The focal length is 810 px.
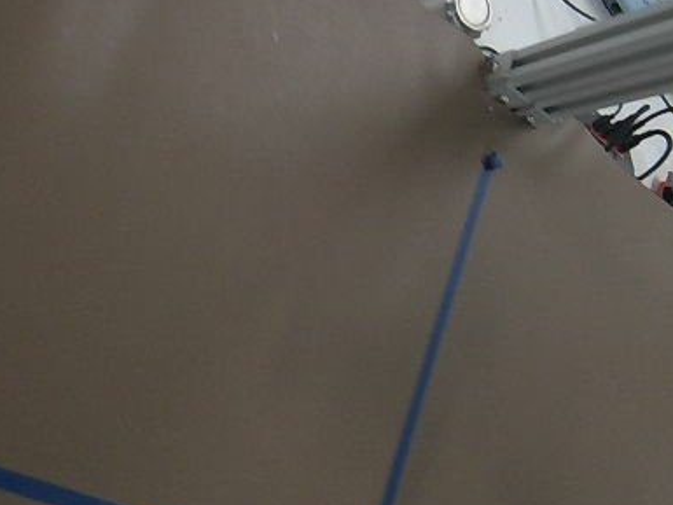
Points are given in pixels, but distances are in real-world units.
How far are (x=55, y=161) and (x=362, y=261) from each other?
216 mm

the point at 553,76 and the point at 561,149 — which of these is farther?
the point at 561,149

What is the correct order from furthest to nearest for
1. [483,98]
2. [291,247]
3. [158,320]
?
[483,98], [291,247], [158,320]

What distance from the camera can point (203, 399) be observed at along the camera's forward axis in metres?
0.48

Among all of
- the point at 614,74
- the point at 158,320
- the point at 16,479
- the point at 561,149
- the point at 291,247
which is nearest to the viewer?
the point at 16,479

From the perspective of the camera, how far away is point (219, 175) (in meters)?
0.49

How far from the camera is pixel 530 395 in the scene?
0.64 meters

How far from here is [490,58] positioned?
0.63 meters

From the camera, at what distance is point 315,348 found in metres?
0.53

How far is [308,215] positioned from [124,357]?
0.497 ft

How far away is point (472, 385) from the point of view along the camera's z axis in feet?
1.99

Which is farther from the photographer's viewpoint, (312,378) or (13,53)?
(312,378)

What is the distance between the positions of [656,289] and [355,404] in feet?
1.16

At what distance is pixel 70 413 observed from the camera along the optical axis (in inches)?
16.88

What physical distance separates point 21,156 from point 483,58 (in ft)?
1.20

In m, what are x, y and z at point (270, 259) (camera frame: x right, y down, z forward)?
(-0.042, 0.004, 0.509)

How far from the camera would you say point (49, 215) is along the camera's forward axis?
1.404ft

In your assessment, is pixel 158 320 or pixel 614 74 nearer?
pixel 158 320

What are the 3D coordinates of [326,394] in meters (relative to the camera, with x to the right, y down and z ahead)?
(-0.007, 0.091, 0.528)

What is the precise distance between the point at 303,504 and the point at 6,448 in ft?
0.62

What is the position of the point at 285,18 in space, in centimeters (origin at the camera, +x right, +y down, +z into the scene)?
(-3.3, -15.4, 52.7)

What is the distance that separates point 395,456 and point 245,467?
118mm

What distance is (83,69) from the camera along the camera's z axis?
443 millimetres
